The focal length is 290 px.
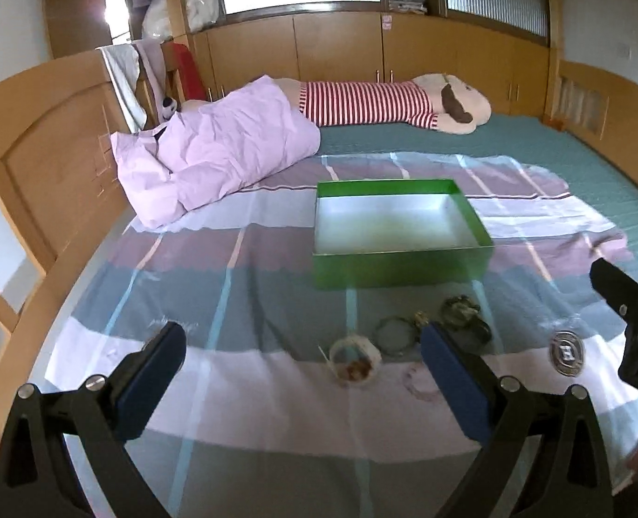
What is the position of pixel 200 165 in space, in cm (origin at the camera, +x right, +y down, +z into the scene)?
(-27.5, -21.6, 59.9)

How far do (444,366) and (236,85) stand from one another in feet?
4.346

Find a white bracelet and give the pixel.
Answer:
(355, 359)

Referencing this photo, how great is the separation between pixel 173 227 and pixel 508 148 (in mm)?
1090

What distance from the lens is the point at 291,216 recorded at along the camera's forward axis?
0.579 meters

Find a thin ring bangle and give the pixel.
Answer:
(393, 333)

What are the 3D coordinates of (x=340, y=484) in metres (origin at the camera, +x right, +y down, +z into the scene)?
(0.026, 0.237, 0.230)

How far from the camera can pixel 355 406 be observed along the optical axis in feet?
0.980

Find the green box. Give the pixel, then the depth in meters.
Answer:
[400,268], 0.395 meters

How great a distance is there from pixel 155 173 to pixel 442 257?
611mm

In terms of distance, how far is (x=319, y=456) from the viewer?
0.256 m

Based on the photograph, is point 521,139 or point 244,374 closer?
point 244,374

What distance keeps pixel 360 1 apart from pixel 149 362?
1449 mm

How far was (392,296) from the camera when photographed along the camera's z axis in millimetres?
412

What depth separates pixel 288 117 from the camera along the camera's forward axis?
0.705 metres

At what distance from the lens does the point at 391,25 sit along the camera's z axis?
0.904 m

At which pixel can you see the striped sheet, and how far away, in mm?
(255, 393), 314 mm

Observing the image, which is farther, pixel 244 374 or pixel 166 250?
pixel 166 250

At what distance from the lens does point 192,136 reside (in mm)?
609

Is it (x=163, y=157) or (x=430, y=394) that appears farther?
(x=163, y=157)

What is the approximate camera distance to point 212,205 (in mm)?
624
